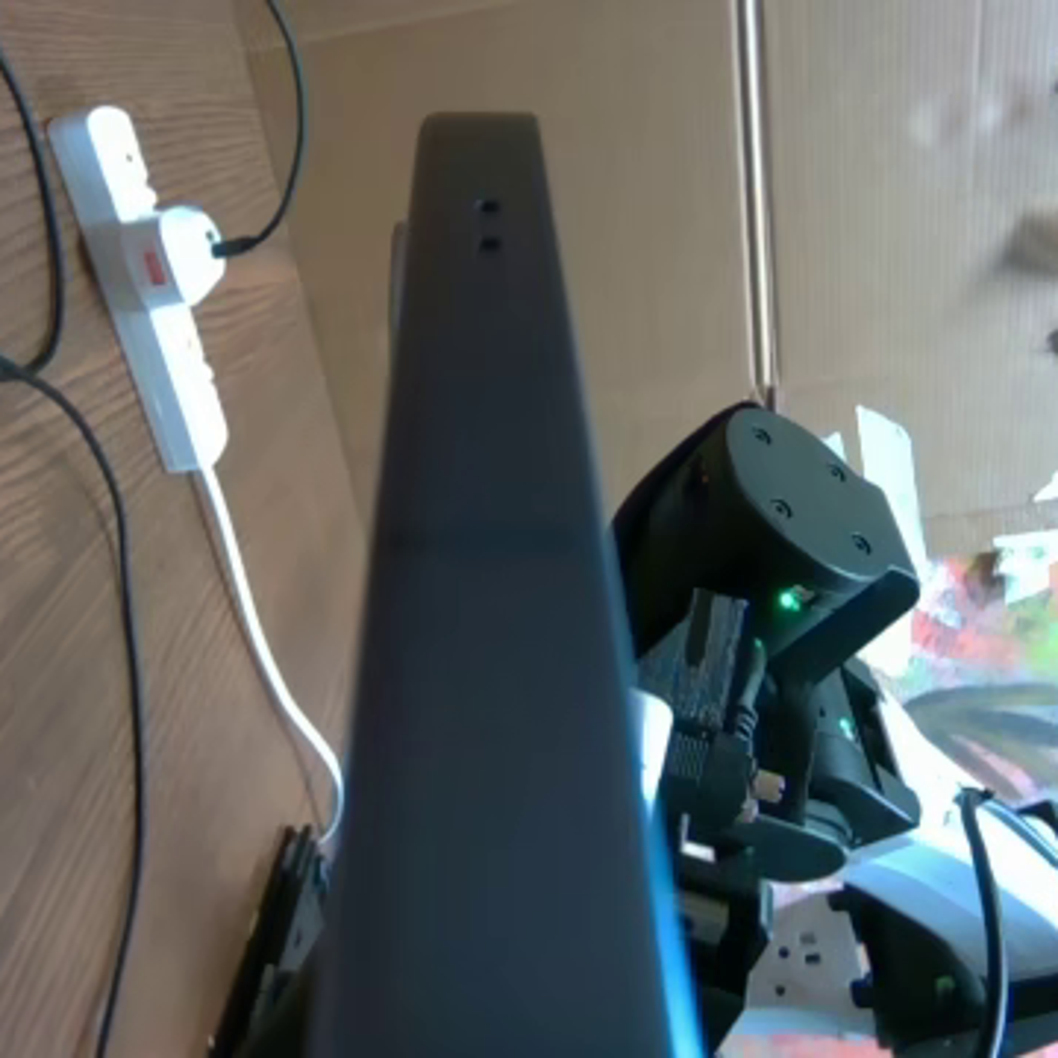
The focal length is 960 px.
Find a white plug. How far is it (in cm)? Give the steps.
Pixel: (148, 245)
Opposite edges: (106, 106), (223, 445)
Span in pixels = sqrt((223 - 106)^2 + (445 - 106)^2) = 359 px
Physical span: about 20.1 cm
Distance from the camera = focal length * physical span / span in pixels = 960 * 20.1 / 359 = 53.7 cm
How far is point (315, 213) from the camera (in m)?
0.891
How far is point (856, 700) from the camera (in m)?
0.334
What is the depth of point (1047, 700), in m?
1.126
